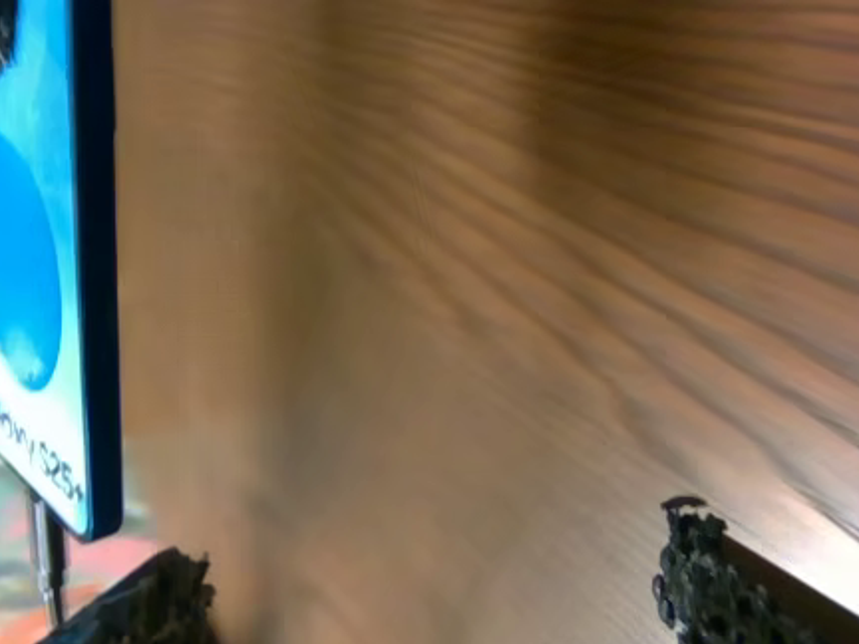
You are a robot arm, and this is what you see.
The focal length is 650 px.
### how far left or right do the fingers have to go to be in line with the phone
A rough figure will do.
7 centimetres left

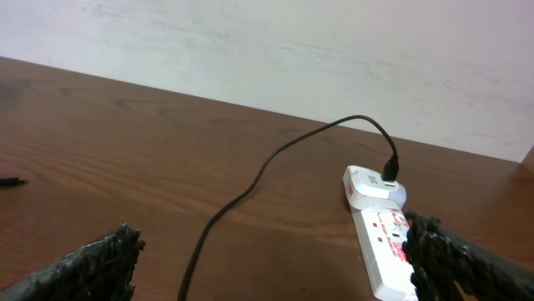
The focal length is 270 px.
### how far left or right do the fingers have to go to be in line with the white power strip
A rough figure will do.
13 centimetres right

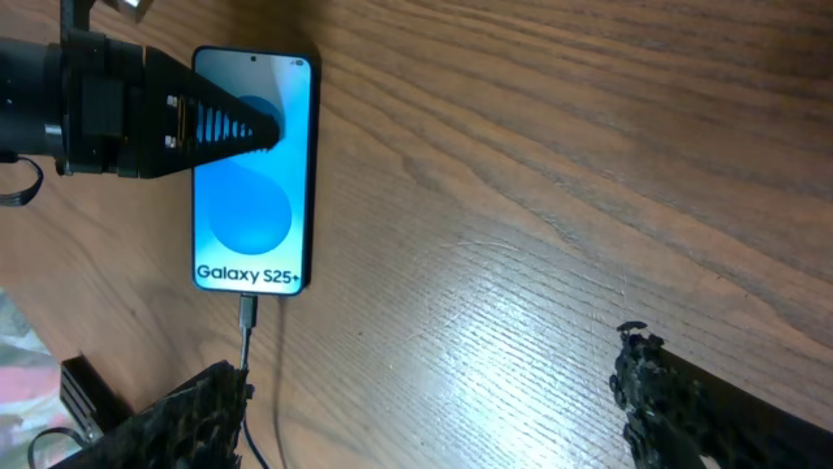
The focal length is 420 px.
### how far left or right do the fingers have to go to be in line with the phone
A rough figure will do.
10 centimetres left

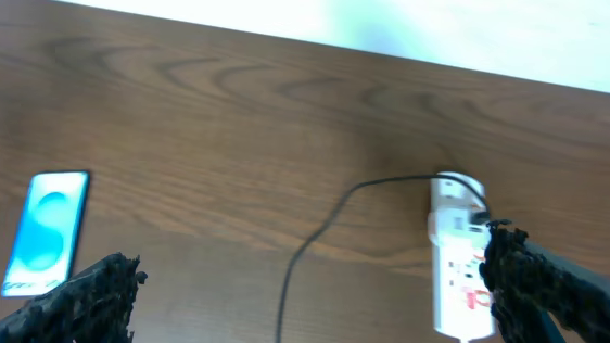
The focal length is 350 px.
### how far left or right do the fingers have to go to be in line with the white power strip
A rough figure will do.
20 centimetres right

